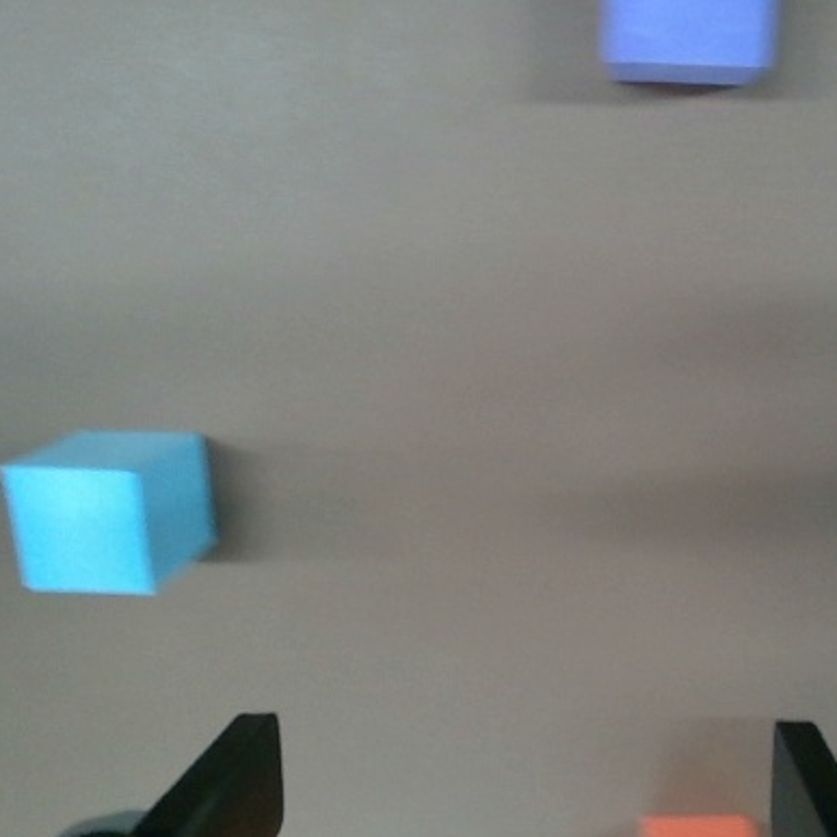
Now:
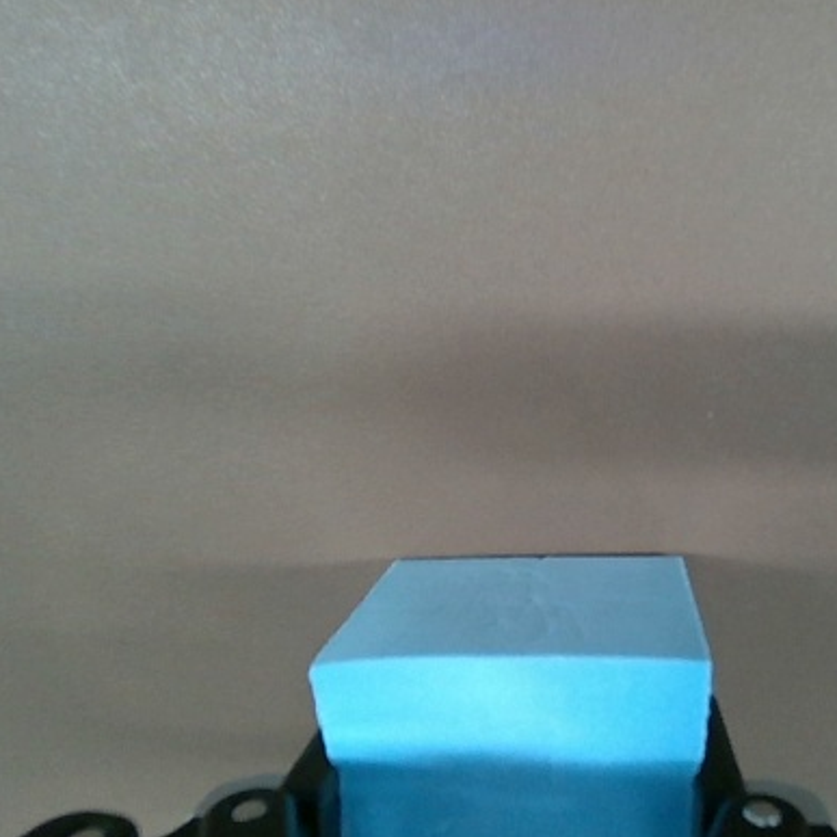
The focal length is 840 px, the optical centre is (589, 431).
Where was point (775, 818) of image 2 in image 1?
on the gripper
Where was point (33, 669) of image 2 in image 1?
[524, 502]
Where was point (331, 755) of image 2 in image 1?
on the gripper
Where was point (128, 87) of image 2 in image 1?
[573, 261]
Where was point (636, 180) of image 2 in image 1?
[777, 280]
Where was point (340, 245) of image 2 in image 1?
[656, 316]
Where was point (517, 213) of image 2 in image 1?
[728, 297]
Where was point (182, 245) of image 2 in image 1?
[593, 320]
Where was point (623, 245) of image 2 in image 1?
[772, 307]
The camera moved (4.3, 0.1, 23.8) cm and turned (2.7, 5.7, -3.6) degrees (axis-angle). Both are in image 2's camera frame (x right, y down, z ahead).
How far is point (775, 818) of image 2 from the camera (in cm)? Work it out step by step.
Match in image 1: it moves with the camera, so can't triangulate
Estimated depth ≈ 11.2 cm
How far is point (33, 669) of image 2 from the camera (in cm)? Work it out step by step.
Match in image 1: (524, 502)
Lens distortion: small
Corrected for the turn = (524, 502) rotated by (-2.7, -5.7, 3.6) degrees = (433, 536)
Disparity in x = 433 - 33 = 400 px
Pixels from centre = 433 - 589 = -156 px
Depth = (focal length * move right - pixels from centre * move ahead) / disparity = (840 * 4.3 - (-156) * 23.8) / 400 = (3612 - (-3712.8)) / 400 = 7324.8 / 400 = 18.3 cm
